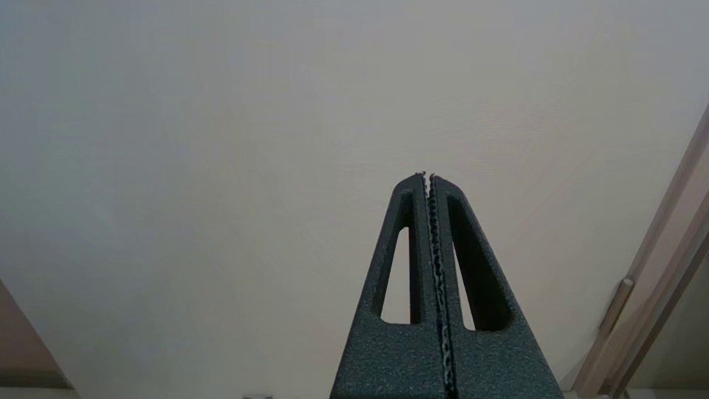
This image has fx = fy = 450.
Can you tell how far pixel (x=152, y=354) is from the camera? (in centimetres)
77.2 centimetres
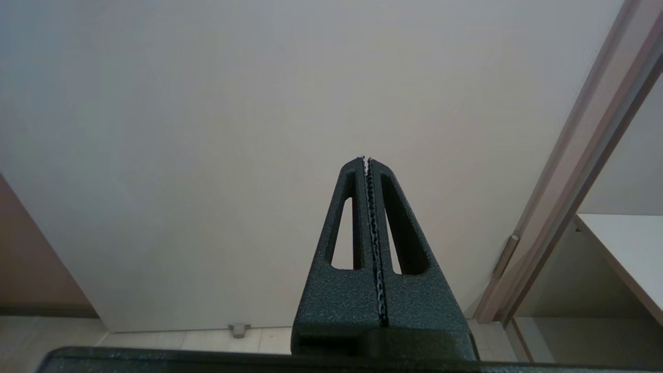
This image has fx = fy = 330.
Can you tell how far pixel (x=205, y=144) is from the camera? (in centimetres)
53.4 centimetres
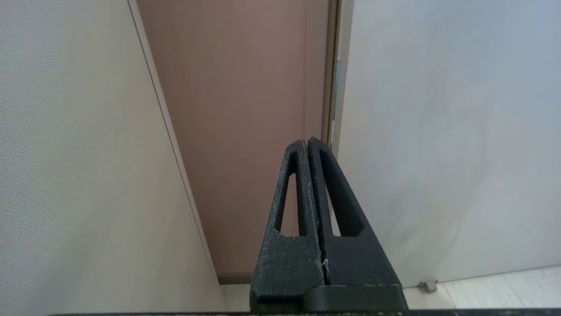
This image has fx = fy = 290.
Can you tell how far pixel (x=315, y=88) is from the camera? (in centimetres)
53.3 centimetres
